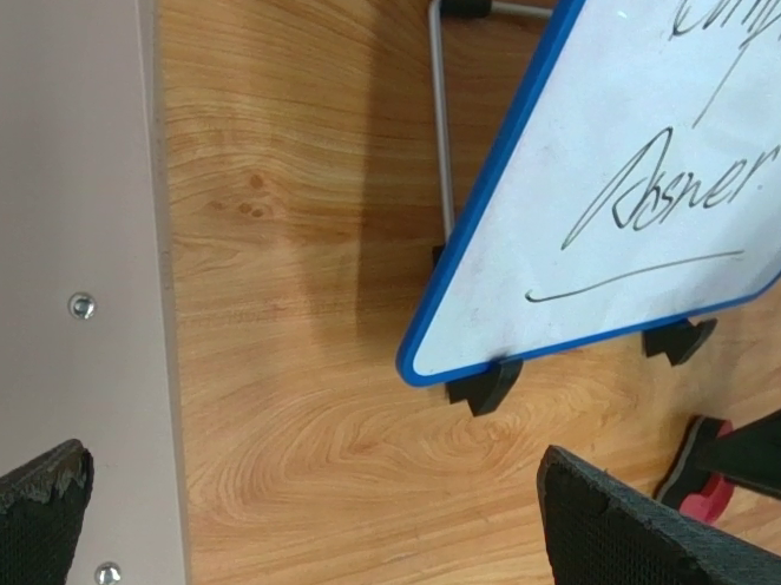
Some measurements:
Which way, and how far, should the hand shift sideways to be centered on the whiteboard located at 747,50 in millimetres? Positive means right.
+149
How far ahead along the tool axis is the whiteboard located at 747,50 from the TCP in millimetres?
172
